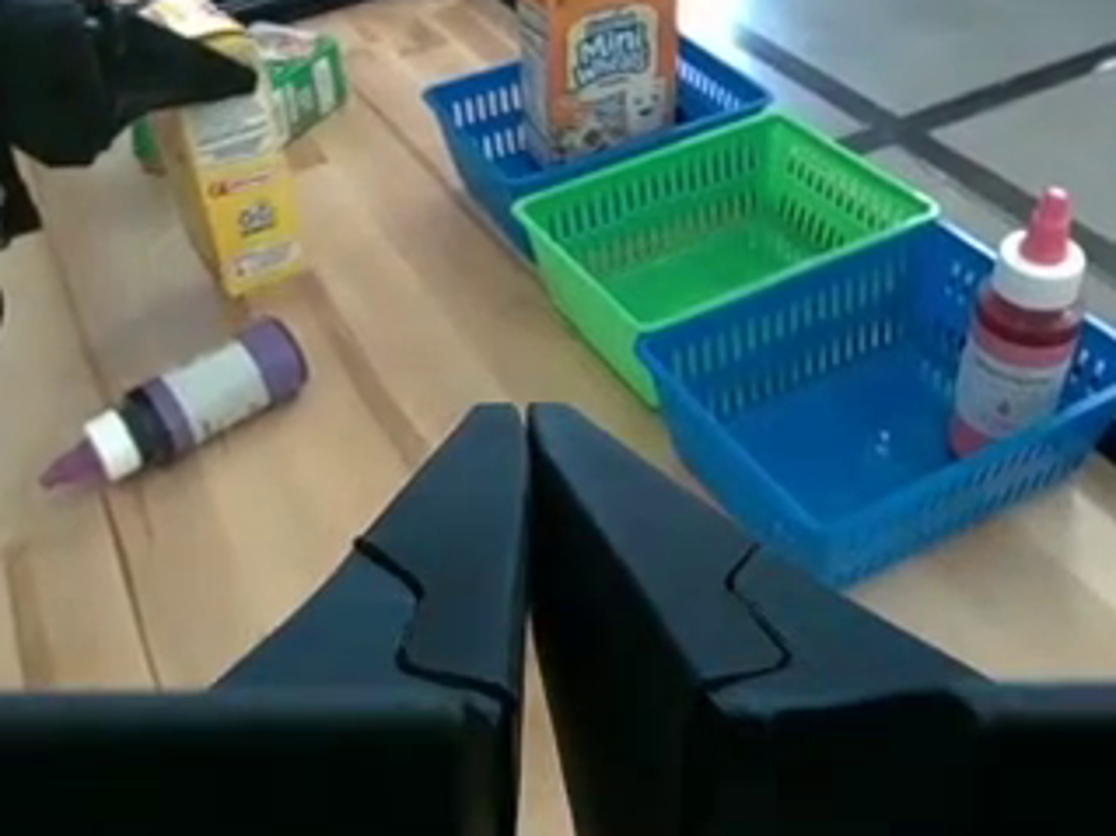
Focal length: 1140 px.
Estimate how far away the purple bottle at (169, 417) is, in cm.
46.9
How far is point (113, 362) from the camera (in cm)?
54.9
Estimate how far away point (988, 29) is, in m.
2.438
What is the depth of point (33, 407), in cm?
53.0
